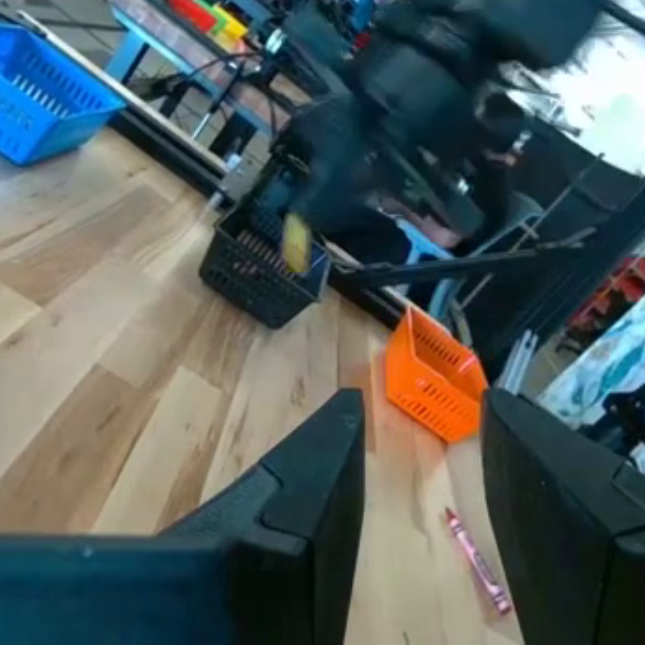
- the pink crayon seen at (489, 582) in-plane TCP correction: Right 77 mm, down 300 mm
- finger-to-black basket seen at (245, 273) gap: 444 mm
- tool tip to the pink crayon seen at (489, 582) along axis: 272 mm
